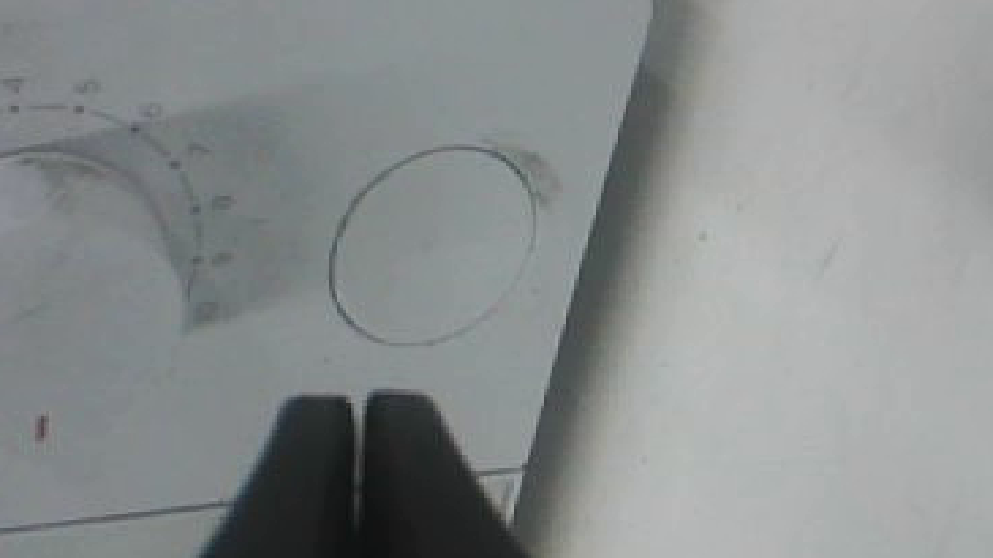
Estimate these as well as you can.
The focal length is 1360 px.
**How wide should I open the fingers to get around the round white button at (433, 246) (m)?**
0.035 m

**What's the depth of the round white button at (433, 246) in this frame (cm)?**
21.2 cm

